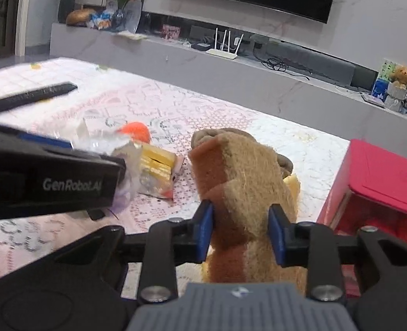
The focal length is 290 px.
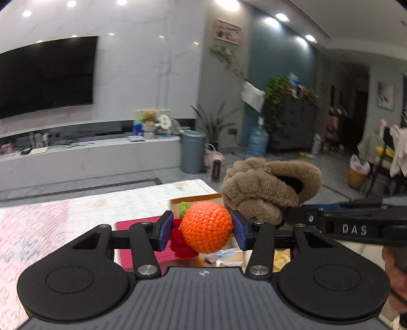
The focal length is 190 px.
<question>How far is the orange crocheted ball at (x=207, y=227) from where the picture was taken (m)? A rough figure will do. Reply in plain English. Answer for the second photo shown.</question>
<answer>0.1 metres or so.</answer>
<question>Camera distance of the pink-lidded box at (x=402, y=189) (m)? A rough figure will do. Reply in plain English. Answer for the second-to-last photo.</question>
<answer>Around 0.2 metres.</answer>
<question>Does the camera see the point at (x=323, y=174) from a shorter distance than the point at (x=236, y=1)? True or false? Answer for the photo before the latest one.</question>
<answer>true</answer>
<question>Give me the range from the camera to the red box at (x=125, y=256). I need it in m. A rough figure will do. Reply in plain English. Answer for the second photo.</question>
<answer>0.2 metres, roughly.</answer>
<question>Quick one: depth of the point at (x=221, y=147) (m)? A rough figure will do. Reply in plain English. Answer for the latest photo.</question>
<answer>I'd say 2.5 metres.</answer>
